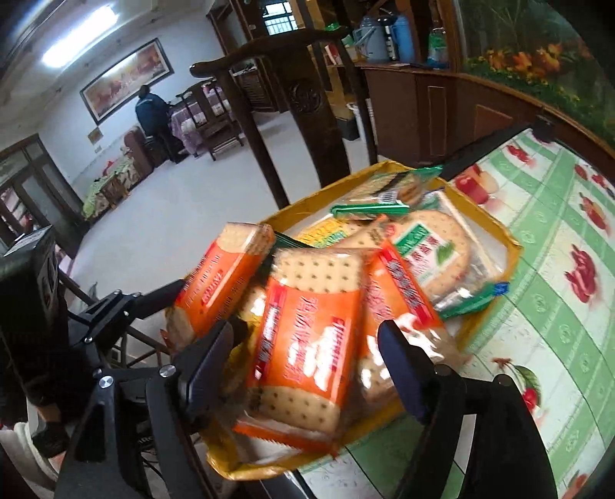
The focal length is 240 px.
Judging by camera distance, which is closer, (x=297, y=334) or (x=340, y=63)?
(x=297, y=334)

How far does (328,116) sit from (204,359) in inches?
24.74

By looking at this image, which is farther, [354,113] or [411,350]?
[354,113]

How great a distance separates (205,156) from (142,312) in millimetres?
3176

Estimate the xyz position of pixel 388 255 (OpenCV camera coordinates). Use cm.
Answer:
(5.0, -0.2, 13.7)

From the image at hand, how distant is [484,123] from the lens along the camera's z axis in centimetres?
84.1

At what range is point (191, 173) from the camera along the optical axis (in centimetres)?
249.2

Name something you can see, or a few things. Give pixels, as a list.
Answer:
- table [546,269]

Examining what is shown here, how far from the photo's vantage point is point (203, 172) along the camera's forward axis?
7.720 feet

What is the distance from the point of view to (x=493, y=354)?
13.7cm

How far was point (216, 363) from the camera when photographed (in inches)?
3.40

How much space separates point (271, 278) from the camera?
14.4cm

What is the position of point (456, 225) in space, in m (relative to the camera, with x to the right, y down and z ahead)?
(0.106, -0.024, 0.141)

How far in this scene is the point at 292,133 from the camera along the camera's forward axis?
2.359m

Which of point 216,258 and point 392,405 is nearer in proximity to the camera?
point 392,405

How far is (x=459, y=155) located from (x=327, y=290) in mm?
345

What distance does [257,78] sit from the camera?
9.149 feet

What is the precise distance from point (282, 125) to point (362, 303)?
3048 mm
